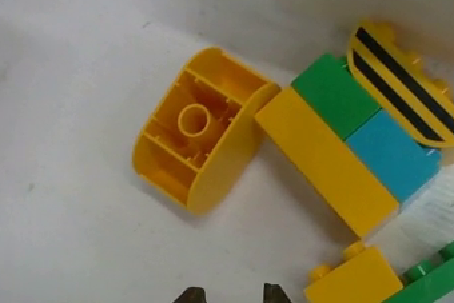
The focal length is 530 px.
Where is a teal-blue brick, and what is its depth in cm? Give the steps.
Pixel: (397, 159)
Edges: (367, 121), (425, 184)
Span in the image = √((425 - 367)² + (184 - 121)²) = 86 px
Real span ≈ 3.2 cm
Distance = focal length × real span / span in the image = 530 × 3.2 / 86 = 19.7 cm
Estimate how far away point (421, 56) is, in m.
0.23
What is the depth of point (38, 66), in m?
0.27
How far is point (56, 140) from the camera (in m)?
0.27
